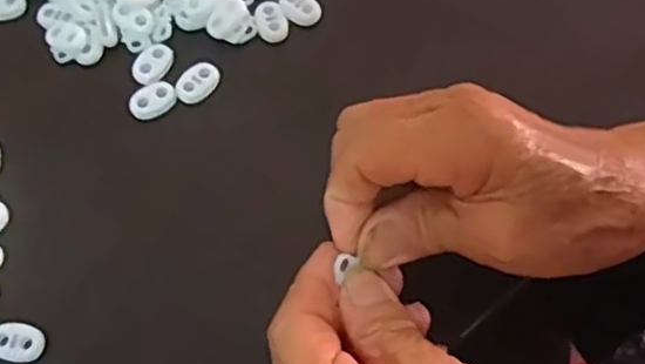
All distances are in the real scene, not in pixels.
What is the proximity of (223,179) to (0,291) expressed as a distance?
0.11 meters

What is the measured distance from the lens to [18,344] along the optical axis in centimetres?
30.0

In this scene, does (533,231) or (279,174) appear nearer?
(533,231)

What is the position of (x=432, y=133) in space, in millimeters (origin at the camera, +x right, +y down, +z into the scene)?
(35, -16, 245)

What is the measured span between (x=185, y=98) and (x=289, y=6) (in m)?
0.07

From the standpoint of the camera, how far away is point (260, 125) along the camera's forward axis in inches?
13.81

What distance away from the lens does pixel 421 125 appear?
0.25 m

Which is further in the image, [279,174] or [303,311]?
[279,174]

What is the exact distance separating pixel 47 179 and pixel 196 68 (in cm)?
8.6

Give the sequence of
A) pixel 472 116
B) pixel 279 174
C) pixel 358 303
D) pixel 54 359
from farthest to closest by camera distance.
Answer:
pixel 279 174 → pixel 54 359 → pixel 358 303 → pixel 472 116

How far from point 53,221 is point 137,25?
0.10 metres

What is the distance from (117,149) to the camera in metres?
0.35

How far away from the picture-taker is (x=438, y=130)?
24.5 centimetres

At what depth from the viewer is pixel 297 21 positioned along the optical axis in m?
0.37

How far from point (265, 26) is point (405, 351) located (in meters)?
0.19

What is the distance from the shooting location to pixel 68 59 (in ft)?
1.19

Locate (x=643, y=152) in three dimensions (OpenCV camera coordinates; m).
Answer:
(0.112, -0.010, 0.266)

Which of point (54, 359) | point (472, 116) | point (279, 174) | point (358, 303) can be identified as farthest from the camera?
point (279, 174)

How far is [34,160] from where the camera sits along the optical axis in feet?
1.12

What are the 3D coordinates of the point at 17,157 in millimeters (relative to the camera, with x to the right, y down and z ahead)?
(-142, -11, 343)

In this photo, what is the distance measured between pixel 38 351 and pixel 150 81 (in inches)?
5.26

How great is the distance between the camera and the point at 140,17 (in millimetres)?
366

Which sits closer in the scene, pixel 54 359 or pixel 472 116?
pixel 472 116
